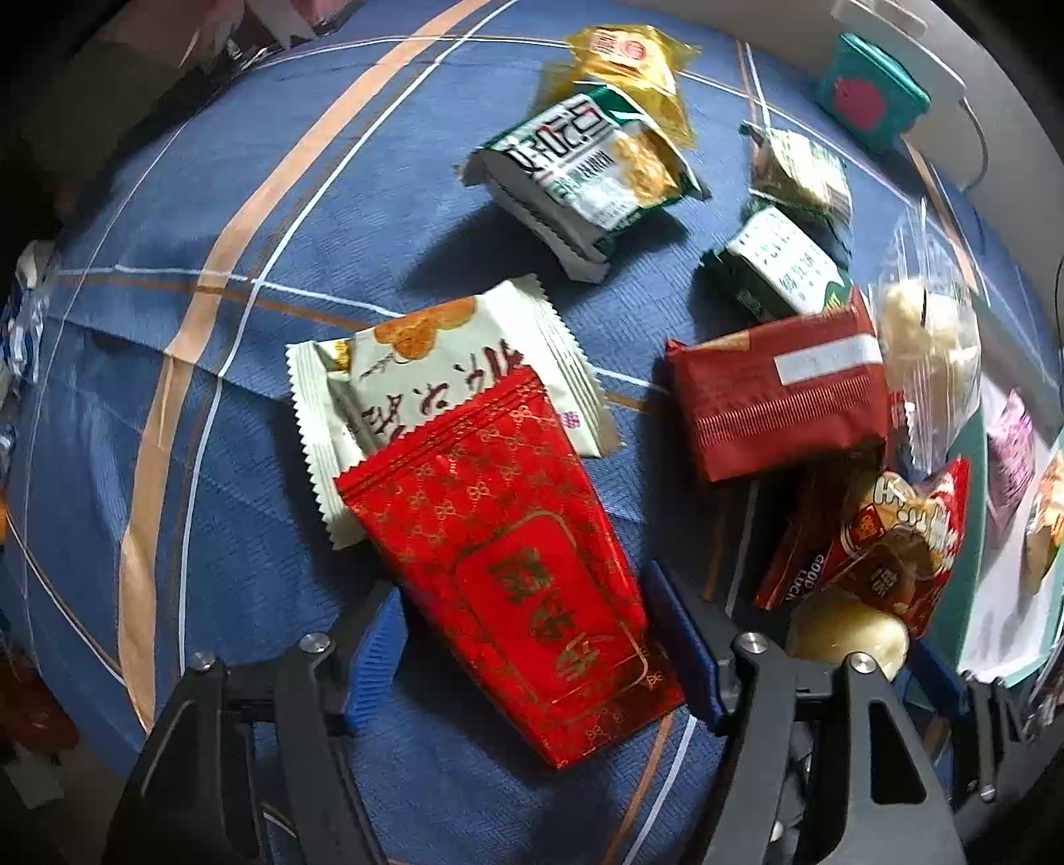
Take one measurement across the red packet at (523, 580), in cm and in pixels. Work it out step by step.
Real size ≈ 5.3 cm
Opposite edges: (438, 630), (612, 528)
Size in the image = sqrt((612 - 438)^2 + (630 - 528)^2) = 202 px
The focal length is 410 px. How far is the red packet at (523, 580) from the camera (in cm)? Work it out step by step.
Distance from the camera = focal length * real size / size in the image = 410 * 5.3 / 202 = 10.8 cm
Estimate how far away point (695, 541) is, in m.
0.122
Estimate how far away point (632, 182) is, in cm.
11.2
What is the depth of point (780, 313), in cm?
11.6
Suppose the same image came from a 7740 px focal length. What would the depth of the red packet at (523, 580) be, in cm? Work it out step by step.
Distance from the camera = focal length * real size / size in the image = 7740 * 5.3 / 202 = 203.1 cm
